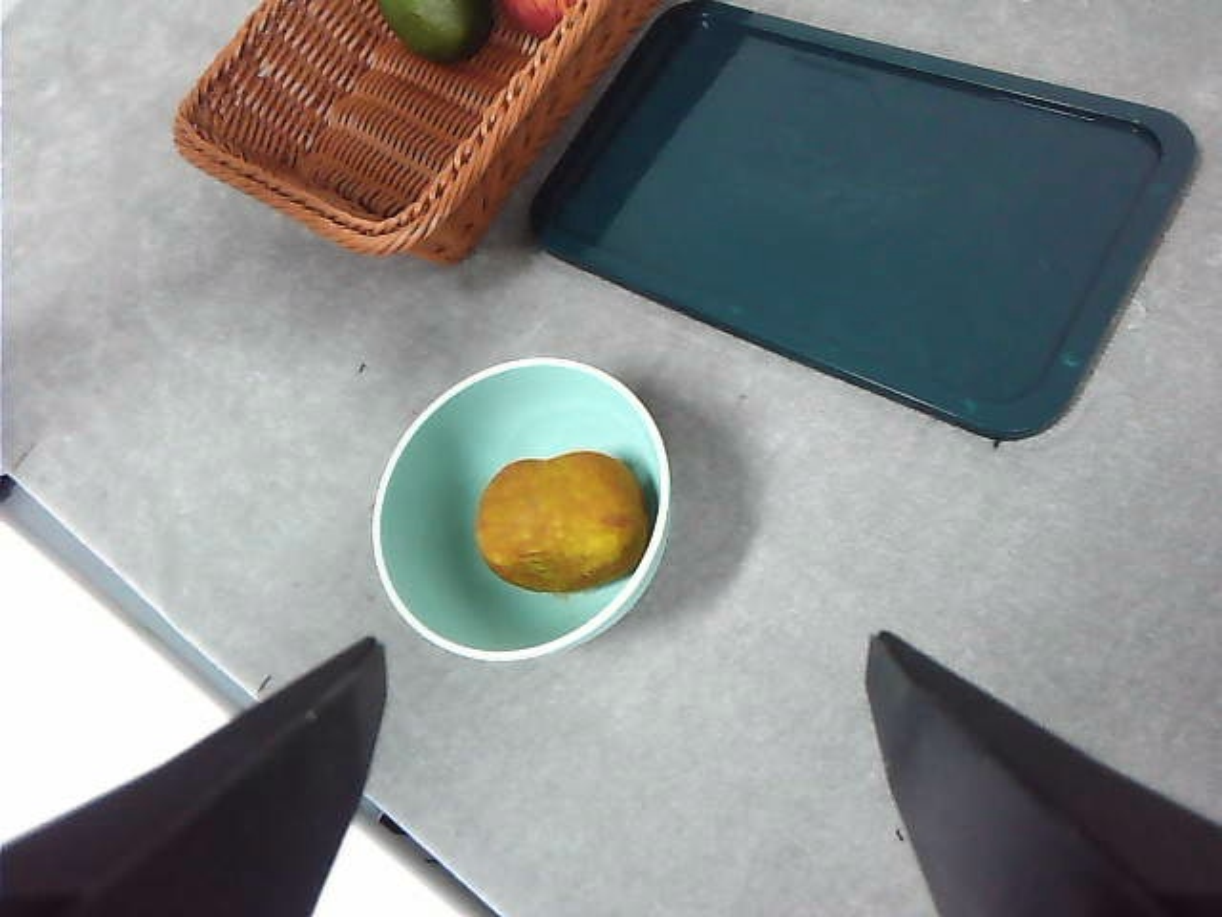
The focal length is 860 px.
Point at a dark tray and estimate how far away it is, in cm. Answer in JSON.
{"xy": [927, 228], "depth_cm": 37.9}
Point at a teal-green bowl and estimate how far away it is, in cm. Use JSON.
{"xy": [524, 409], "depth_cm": 36.5}
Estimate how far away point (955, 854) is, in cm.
9.7
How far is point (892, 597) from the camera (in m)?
0.330
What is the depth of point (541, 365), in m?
0.340
